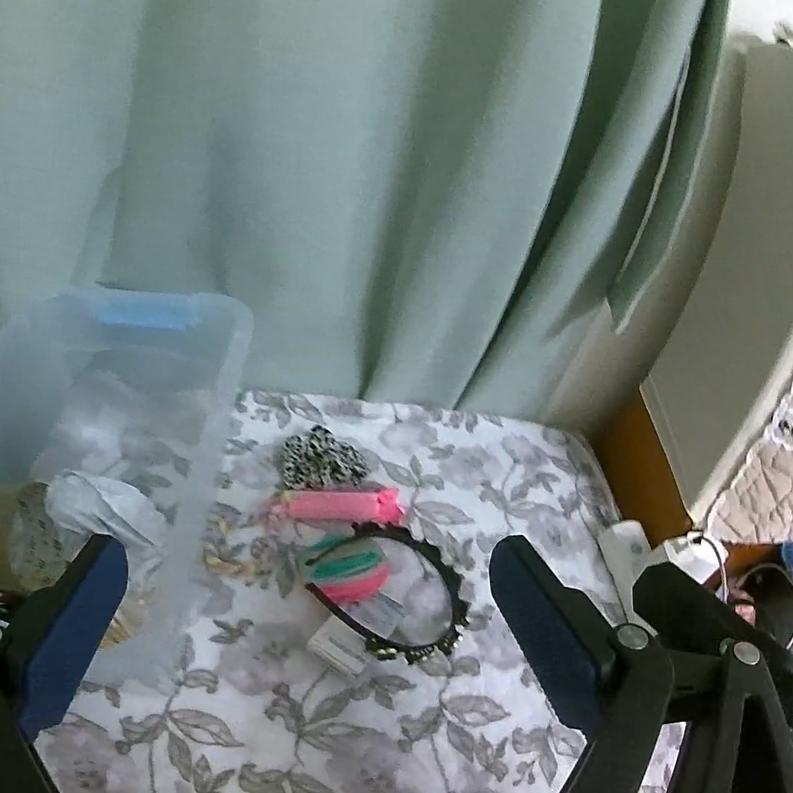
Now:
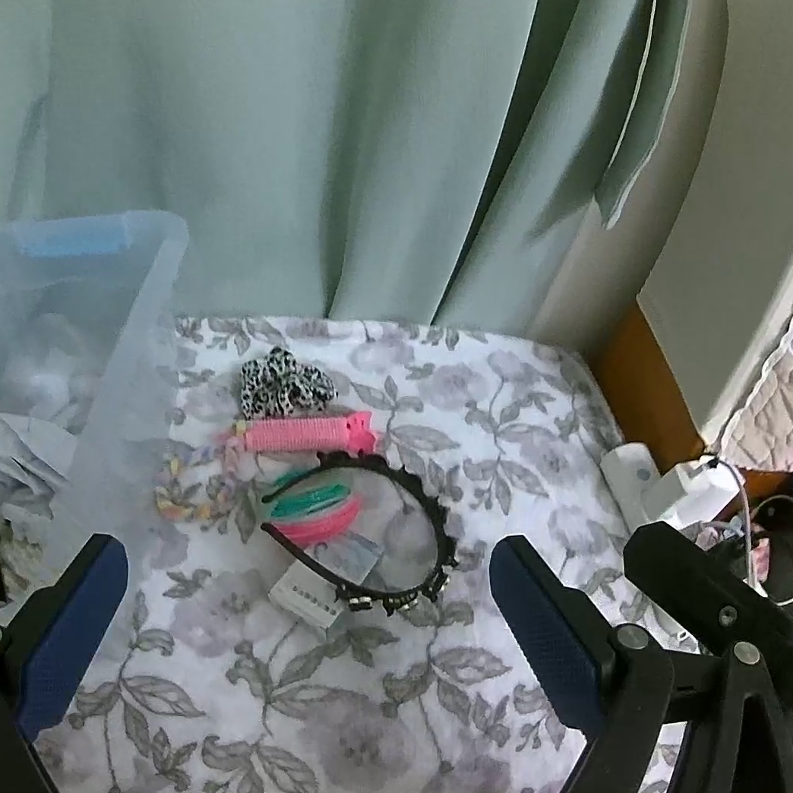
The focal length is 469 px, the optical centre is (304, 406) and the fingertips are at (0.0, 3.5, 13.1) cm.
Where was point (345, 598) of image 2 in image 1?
[373, 649]
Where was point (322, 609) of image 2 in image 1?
[354, 658]
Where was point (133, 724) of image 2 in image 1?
[176, 751]
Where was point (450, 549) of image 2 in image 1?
[463, 611]
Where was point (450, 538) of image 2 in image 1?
[463, 602]
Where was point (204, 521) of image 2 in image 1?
[249, 577]
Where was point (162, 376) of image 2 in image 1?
[214, 444]
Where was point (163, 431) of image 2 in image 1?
[212, 494]
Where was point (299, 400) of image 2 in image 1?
[337, 475]
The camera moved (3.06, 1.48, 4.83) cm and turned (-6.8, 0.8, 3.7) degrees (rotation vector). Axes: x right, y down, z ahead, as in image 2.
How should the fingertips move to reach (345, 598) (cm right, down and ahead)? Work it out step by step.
Match in image 1: (373, 649)
Lens distortion: too large to triangulate
Depth ~ 26.8 cm
Right of the camera ~ 2.5 cm
Down from the camera ~ 11.7 cm
Offset = (right, down, depth) - fingertips = (2.5, 11.7, 26.8) - (0.0, 3.5, 13.1) = (2.5, 8.2, 13.7) cm
Would closing now pinch that exact spot? no
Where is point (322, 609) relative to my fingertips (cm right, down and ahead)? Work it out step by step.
Match in image 1: (354, 658)
Lens distortion: too large to triangulate
Depth ~ 27.0 cm
Right of the camera ~ 1.1 cm
Down from the camera ~ 12.5 cm
Offset = (right, down, depth) - fingertips = (1.1, 12.5, 27.0) - (0.0, 3.5, 13.1) = (1.1, 9.0, 13.9) cm
Would closing now pinch that exact spot? no
